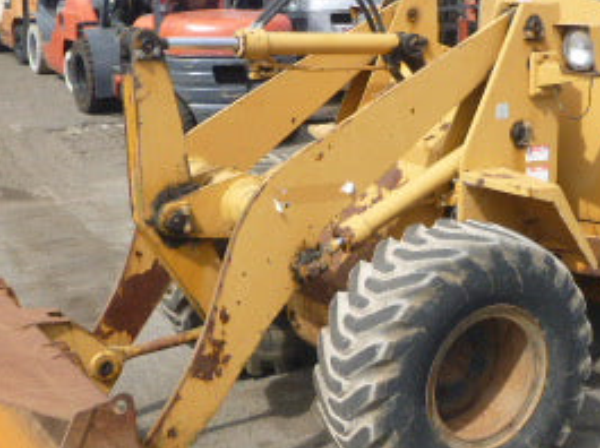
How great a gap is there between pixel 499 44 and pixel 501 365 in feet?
3.87

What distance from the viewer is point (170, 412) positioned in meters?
3.49

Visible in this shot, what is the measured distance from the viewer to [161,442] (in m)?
3.48

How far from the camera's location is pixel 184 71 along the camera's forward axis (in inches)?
427

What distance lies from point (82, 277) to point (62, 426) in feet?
11.2

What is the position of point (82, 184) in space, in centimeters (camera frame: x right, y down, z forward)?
(-176, -33, 929)

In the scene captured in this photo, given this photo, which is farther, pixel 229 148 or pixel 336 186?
pixel 229 148

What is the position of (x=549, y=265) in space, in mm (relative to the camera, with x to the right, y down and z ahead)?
(851, 143, 3816)

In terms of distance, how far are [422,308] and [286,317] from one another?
1397 millimetres

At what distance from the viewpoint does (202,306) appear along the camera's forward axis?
4.43 metres

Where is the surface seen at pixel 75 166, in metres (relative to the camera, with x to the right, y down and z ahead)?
(-1.96, -0.51, 10.02)

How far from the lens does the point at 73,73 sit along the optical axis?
13.3m

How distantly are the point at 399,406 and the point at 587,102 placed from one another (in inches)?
65.4

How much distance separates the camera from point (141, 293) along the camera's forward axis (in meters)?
4.29

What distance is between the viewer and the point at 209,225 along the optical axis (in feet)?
13.9

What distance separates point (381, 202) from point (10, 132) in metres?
8.34

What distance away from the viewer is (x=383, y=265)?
11.9ft

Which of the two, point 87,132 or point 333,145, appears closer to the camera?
point 333,145

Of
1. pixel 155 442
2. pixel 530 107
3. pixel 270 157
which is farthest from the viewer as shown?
pixel 270 157

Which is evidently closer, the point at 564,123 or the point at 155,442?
the point at 155,442

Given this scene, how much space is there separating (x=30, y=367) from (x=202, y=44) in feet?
25.5

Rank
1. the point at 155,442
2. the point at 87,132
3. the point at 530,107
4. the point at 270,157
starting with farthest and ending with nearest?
the point at 87,132, the point at 270,157, the point at 530,107, the point at 155,442

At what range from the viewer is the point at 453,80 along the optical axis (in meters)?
4.06
